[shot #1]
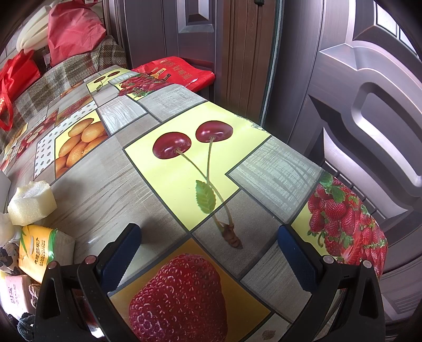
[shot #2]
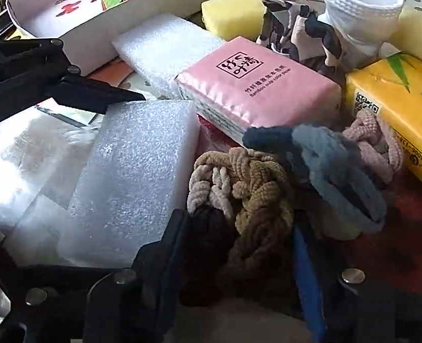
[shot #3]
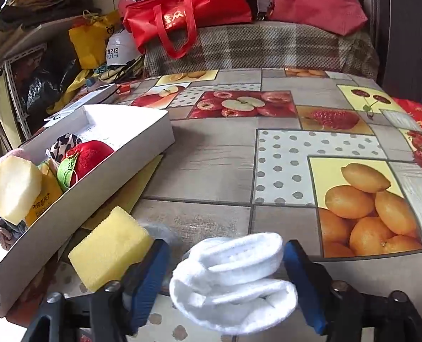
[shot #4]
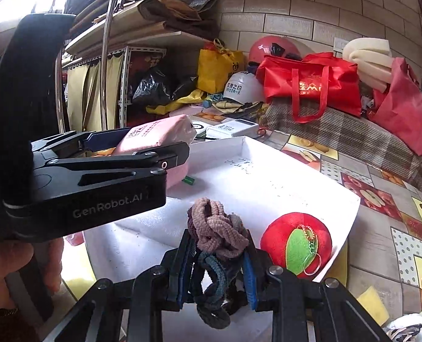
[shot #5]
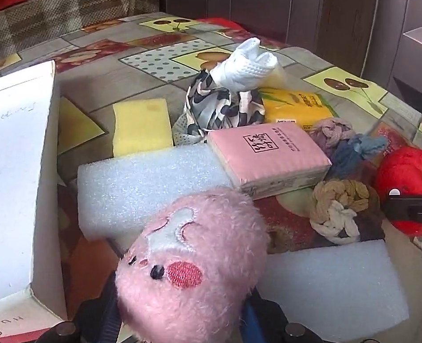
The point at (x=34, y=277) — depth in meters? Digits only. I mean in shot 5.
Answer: 0.081
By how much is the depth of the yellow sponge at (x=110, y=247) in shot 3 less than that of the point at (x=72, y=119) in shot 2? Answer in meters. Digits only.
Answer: 0.068
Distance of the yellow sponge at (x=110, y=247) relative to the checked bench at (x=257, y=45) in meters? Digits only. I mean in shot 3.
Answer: 0.619
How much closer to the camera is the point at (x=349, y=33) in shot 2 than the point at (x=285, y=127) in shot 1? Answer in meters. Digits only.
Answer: 0.265
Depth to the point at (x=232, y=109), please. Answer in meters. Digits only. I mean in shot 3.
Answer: 0.323
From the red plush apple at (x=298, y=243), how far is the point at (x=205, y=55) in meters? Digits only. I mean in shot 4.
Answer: 0.858
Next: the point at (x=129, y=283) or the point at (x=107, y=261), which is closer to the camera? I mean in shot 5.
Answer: point at (x=129, y=283)
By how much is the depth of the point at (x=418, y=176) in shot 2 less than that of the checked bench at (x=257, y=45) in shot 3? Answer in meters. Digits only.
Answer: 0.427
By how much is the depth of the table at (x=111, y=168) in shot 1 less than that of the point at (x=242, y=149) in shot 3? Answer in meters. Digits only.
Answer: 0.094
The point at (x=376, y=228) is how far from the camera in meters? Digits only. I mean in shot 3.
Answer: 0.135
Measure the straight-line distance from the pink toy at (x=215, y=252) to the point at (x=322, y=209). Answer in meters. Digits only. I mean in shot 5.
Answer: 0.094
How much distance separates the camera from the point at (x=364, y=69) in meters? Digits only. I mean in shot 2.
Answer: 0.140
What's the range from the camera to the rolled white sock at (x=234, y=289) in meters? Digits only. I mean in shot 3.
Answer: 0.060
